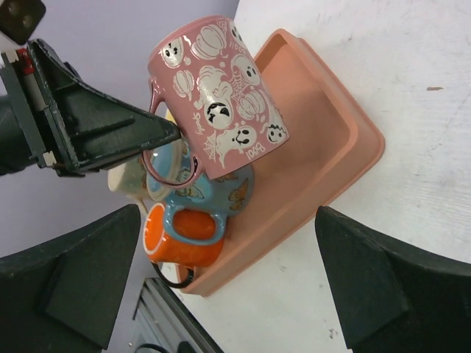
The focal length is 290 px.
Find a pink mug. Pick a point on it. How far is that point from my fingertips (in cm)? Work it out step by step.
Where the fingertips would meet: at (228, 212), depth ~ 14.9 cm
Pink mug: at (204, 73), depth ~ 22.2 cm
Forward = object depth - fingertip depth = 22.2 - 14.9 = 7.3 cm
Right of the fingertips ~ -1.9 cm
Down from the fingertips ~ -9.7 cm
Total distance = sqrt(forward**2 + right**2 + down**2) = sqrt(7.3**2 + (-1.9)**2 + (-9.7)**2) = 12.3 cm
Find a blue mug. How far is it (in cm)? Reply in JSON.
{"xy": [223, 196], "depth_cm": 35.8}
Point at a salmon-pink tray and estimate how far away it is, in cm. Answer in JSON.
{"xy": [335, 143], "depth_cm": 29.7}
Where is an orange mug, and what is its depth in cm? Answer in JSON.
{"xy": [195, 224], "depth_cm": 36.2}
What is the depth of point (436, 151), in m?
0.235
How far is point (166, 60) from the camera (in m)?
0.224
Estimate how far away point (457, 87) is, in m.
0.234
